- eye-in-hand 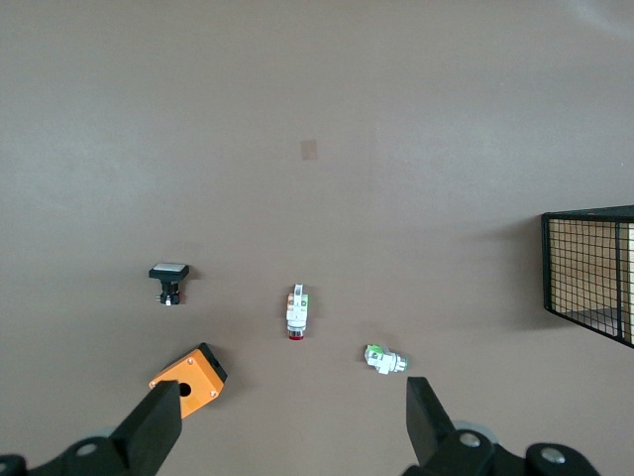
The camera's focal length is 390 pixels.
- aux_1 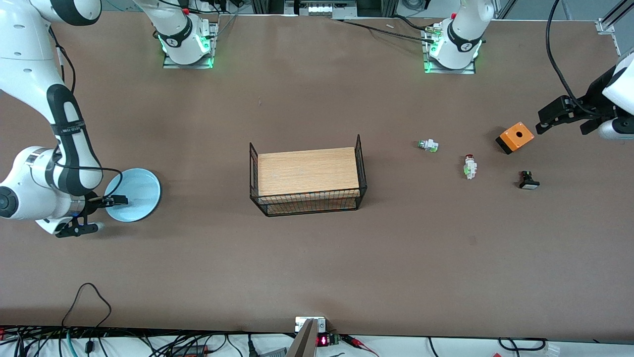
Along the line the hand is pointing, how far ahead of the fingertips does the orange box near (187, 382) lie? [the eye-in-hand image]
373mm
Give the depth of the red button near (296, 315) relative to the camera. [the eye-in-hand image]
576mm
